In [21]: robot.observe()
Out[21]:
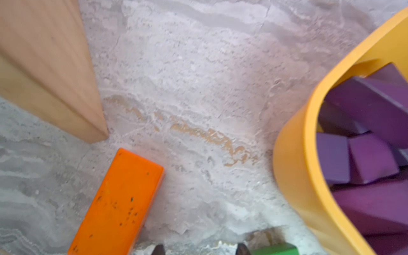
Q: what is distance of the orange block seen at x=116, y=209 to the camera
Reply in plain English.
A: Approximately 11.8 cm.
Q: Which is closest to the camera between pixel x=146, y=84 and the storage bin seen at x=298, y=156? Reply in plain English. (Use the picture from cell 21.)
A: Looks like the storage bin seen at x=298, y=156.
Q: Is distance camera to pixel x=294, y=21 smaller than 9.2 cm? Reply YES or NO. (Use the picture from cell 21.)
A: NO
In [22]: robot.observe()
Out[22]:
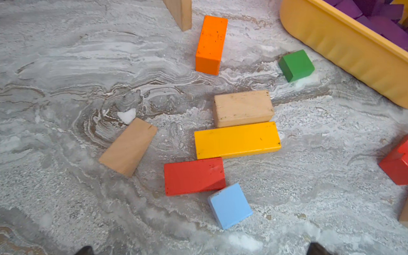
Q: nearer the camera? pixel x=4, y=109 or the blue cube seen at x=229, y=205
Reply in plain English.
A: The blue cube seen at x=229, y=205 is in front.
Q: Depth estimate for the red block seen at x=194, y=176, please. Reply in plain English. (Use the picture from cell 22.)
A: 21.3 cm, roughly.
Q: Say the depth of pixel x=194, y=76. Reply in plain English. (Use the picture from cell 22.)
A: I'd say 27.0 cm.
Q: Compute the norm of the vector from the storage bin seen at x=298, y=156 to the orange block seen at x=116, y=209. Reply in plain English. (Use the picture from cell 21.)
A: Around 10.2 cm, point to point.
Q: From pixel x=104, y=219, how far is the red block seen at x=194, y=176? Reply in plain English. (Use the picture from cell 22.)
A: 9.8 cm
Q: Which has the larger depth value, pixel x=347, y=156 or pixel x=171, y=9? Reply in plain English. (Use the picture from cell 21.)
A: I think pixel x=171, y=9.
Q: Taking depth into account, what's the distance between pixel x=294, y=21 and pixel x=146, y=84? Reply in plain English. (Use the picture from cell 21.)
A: Roughly 14.8 cm.
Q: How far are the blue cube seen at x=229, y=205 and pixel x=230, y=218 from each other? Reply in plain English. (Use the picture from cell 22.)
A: Straight line: 1.0 cm.
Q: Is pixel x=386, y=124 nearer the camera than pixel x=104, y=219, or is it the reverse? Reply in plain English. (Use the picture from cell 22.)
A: Pixel x=104, y=219.
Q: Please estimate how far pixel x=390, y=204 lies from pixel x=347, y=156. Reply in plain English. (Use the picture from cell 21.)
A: It's about 3.4 cm.
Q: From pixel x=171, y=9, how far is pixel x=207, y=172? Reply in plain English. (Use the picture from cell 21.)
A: 13.4 cm or so.
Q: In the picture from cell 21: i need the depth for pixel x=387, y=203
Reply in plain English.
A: Depth: 13.1 cm.
